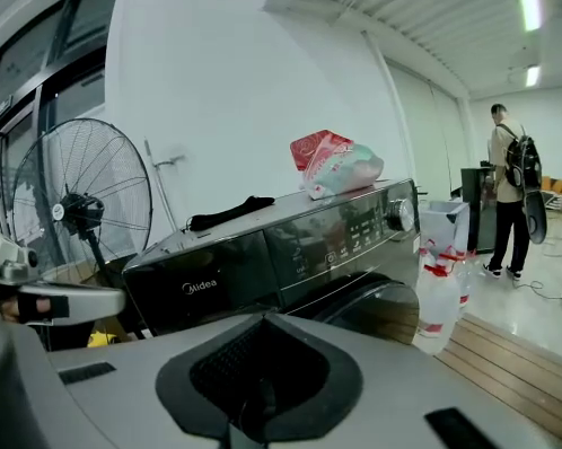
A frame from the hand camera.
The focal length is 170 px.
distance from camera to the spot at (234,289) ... 213 millimetres
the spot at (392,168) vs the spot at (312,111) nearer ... the spot at (312,111)
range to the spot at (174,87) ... 711 millimetres
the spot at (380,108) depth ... 1302 millimetres
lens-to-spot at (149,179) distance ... 731 millimetres
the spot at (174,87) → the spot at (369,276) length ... 1239 millimetres
